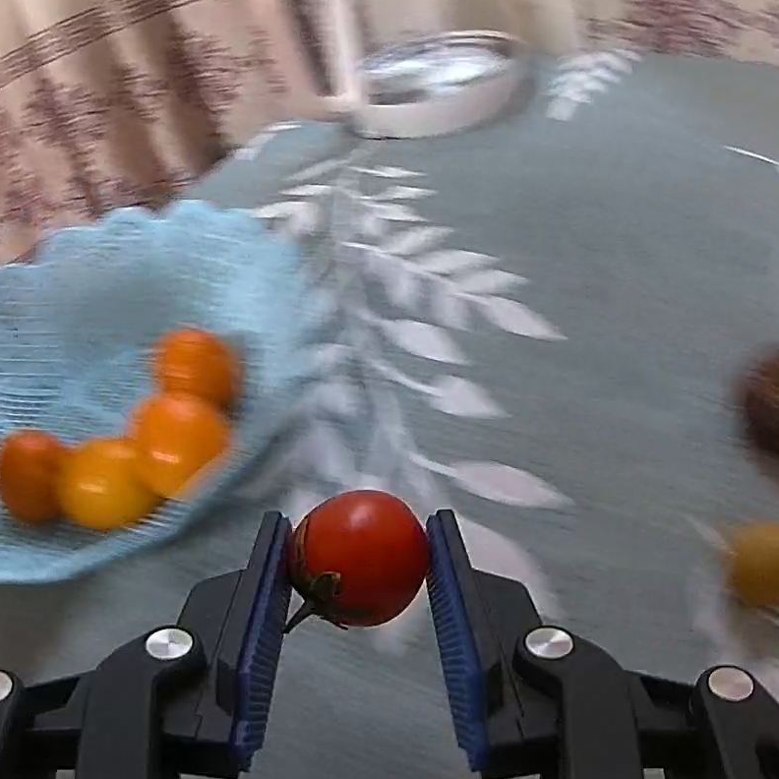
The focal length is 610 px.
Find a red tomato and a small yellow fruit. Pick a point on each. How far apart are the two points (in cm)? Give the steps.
Red tomato: at (361, 553), depth ≈ 11.0 cm
Small yellow fruit: at (770, 558), depth ≈ 13.8 cm
Difference across the image ≈ 11.8 cm
Depth difference = 13.8 - 11.0 = 2.8 cm
Distance = √(difference across the image² + depth difference²) = √(11.8² + 2.8²) = 12.1 cm
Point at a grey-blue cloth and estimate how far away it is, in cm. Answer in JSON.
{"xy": [552, 291], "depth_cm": 27.0}
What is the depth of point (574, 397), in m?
0.226
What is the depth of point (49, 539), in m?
0.224
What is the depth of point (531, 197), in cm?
32.8
